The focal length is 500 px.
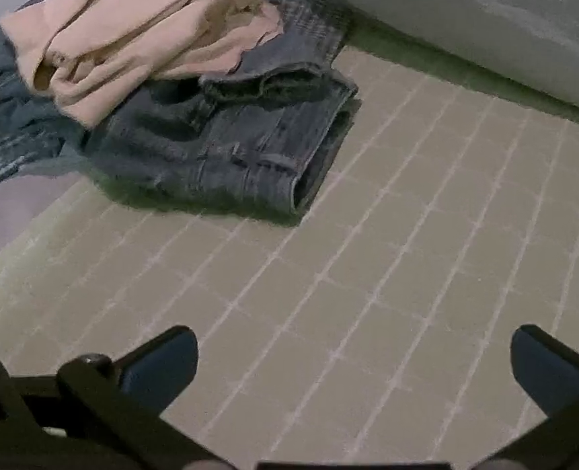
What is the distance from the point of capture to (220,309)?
1.053ft

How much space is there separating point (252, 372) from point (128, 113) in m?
0.228

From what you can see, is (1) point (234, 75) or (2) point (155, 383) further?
(1) point (234, 75)

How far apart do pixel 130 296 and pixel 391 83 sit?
321mm

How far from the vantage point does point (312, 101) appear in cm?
41.9

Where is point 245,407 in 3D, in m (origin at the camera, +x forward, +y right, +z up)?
(0.273, -0.027, -0.098)

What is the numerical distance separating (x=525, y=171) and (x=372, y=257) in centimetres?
15.5

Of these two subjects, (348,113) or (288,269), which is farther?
(348,113)

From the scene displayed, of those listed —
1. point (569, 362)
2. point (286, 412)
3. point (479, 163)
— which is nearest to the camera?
point (569, 362)

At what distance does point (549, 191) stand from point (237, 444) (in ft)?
0.959

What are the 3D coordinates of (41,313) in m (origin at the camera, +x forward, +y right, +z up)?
(0.334, -0.184, -0.059)

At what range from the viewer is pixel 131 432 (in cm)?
6.8

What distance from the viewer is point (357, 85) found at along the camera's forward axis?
483 mm

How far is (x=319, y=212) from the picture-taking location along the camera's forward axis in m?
0.369

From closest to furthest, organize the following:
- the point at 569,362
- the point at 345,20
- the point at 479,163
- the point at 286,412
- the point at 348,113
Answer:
the point at 569,362 → the point at 286,412 → the point at 479,163 → the point at 348,113 → the point at 345,20

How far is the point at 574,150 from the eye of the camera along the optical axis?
38.1 cm

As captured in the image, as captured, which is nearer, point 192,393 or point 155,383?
point 155,383

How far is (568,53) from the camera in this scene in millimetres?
367

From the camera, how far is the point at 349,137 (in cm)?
42.4

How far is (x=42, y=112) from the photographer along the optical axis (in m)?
0.407

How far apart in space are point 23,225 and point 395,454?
35.3 centimetres

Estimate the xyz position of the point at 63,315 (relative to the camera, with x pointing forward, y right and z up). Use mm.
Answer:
(331, -163, -58)

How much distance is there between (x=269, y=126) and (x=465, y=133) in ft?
0.559
